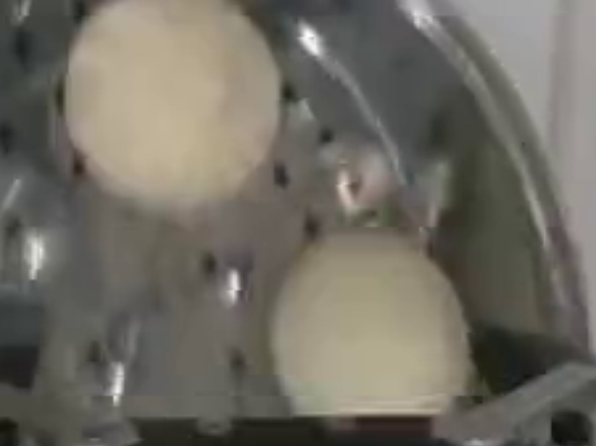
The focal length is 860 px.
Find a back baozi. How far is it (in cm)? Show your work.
Location: (172, 93)
Opposite edges: (64, 95), (278, 95)
Apparent size = 278 - 64 = 214 px
True size ≈ 7.1 cm
Distance from the camera = focal length × true size / apparent size = 860 × 7.1 / 214 = 28.5 cm
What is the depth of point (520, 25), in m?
0.571
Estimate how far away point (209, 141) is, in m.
0.278
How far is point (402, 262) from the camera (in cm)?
30.3
